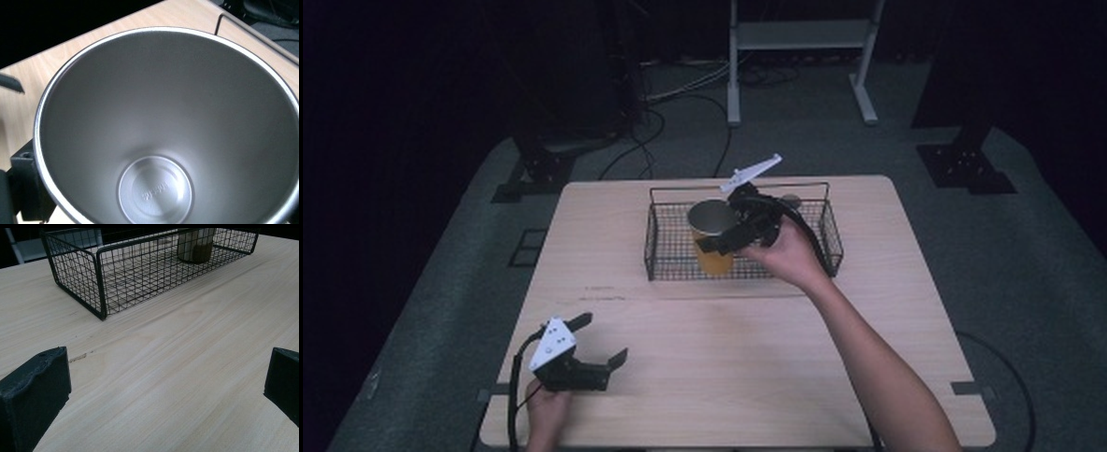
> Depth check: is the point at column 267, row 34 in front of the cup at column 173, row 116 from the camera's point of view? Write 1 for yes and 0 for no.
0
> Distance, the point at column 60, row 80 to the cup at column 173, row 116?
60 millimeters
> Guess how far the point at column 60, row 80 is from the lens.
65 millimeters
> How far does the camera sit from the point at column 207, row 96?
85 millimeters
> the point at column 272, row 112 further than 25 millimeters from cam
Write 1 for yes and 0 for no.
1
